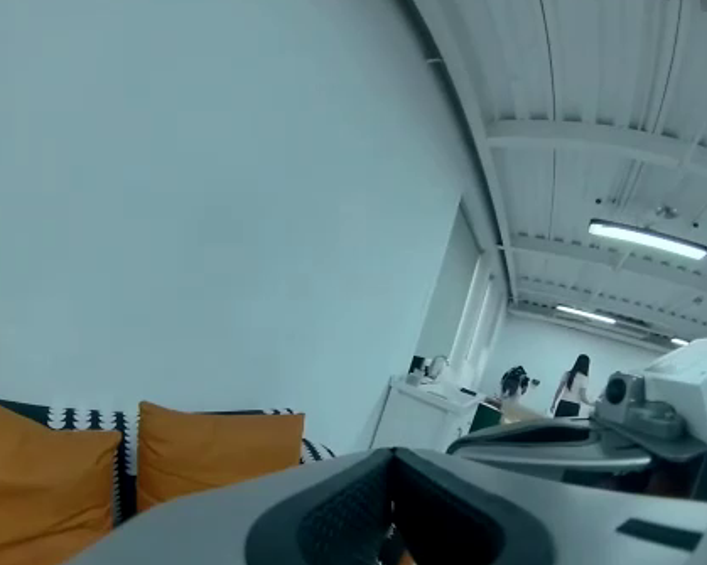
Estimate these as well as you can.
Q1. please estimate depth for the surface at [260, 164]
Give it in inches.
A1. 30.4 in

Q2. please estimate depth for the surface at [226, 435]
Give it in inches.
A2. 22.6 in

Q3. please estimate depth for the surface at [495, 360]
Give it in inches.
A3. 194.6 in

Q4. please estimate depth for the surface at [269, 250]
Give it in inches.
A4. 33.4 in

